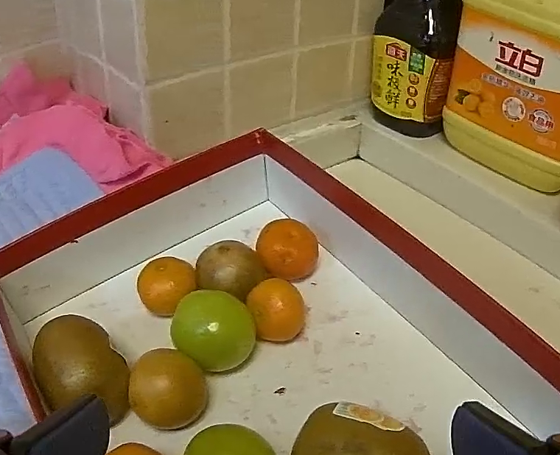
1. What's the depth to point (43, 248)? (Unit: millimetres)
337 millimetres
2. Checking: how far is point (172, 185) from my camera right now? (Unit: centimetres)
37.8 centimetres
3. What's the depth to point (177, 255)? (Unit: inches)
15.6 inches
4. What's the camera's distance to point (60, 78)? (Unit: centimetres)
53.9 centimetres
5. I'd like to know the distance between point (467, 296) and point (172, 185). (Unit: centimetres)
21.0 centimetres
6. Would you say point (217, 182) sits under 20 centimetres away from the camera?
no
